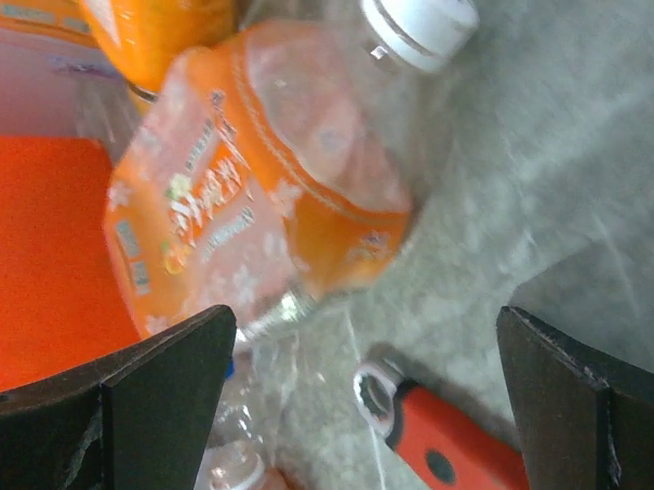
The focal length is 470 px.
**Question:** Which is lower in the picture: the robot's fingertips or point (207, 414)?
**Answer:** Point (207, 414) is lower in the picture.

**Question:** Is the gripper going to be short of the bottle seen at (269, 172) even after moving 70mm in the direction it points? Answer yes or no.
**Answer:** no

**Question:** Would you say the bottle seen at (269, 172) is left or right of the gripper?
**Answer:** Should be left.

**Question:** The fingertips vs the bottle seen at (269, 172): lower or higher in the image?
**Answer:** The fingertips are lower in the image.

